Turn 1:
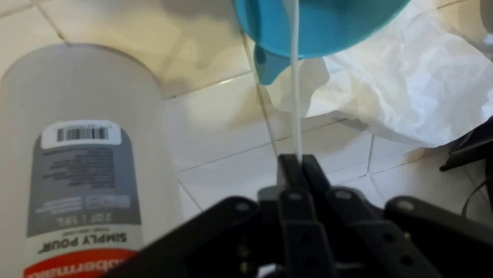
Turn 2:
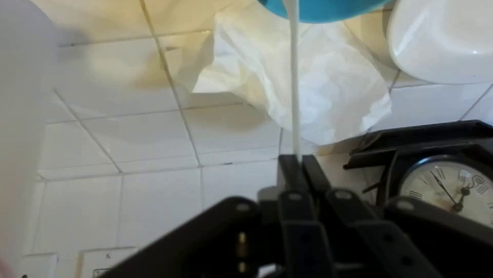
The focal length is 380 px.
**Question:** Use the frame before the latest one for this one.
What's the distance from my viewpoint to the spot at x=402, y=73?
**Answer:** About 30.6 cm.

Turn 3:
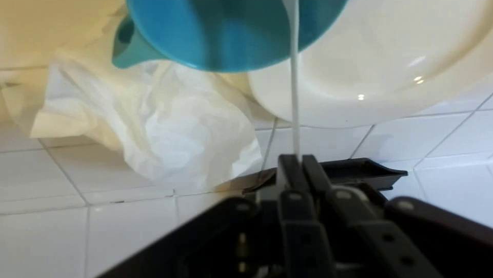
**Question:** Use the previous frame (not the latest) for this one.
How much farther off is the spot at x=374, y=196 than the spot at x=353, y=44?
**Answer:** Estimated 18.4 cm.

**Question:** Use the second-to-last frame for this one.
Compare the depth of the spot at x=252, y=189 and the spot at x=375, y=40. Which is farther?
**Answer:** The spot at x=252, y=189 is more distant.

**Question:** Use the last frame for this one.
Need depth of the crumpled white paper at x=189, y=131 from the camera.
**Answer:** 31.0 cm from the camera.

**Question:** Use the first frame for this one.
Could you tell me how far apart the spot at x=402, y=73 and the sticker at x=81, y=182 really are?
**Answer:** Somewhere around 25.1 cm.

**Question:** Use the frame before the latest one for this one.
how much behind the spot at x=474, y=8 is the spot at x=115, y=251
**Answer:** 18.3 cm behind.

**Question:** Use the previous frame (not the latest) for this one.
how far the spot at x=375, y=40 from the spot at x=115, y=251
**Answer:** About 39.7 cm apart.

